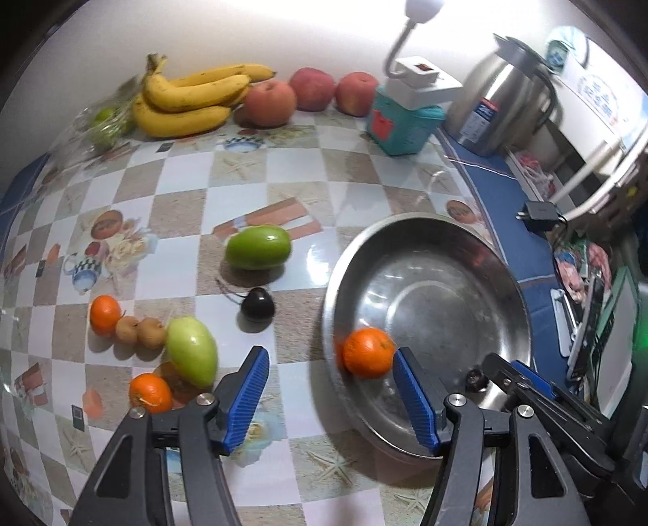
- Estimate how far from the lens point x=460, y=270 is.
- 25.0 cm.
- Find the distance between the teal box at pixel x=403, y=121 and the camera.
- 24.9 cm.
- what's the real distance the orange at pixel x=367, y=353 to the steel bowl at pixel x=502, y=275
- 19.1 cm.
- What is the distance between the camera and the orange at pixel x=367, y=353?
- 16.7 cm.
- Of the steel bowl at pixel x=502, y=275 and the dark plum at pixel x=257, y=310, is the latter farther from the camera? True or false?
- False.
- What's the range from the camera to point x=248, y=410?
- 8.5 cm.
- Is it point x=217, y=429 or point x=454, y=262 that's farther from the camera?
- Point x=454, y=262.
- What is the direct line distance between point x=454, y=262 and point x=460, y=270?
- 1.2 cm.
